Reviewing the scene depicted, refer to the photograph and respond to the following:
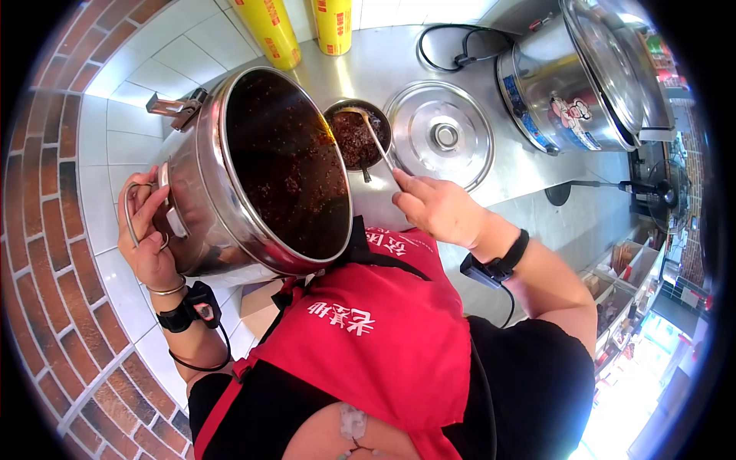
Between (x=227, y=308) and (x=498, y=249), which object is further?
(x=227, y=308)

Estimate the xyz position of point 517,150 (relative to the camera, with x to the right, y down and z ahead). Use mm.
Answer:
(506, -269, 597)

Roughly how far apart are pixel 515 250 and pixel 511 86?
22.53 inches

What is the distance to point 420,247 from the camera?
41.7 centimetres

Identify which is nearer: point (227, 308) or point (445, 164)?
point (445, 164)

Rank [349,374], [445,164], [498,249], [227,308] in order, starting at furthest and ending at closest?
1. [227,308]
2. [445,164]
3. [498,249]
4. [349,374]

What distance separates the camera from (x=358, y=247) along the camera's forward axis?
1.232 ft

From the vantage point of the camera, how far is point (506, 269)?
264mm

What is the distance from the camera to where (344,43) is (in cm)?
45.5

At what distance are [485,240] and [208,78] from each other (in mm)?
801

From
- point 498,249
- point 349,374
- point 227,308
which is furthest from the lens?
point 227,308

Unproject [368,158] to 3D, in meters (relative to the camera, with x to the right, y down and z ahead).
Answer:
(0.020, -0.166, 0.500)

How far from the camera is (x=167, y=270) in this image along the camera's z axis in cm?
21.1

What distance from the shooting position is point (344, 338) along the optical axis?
0.195 meters

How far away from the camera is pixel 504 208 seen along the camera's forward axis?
1427 millimetres

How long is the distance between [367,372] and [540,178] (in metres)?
0.821

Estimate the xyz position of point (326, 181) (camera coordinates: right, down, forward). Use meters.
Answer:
(-0.063, -0.100, 0.436)

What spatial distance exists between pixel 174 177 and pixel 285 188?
252 millimetres

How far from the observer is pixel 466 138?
22.09 inches

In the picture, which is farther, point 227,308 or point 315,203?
point 227,308

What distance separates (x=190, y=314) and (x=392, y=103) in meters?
0.619

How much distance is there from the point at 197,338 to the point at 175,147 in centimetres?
25.3

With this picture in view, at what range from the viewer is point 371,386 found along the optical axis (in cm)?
15.9
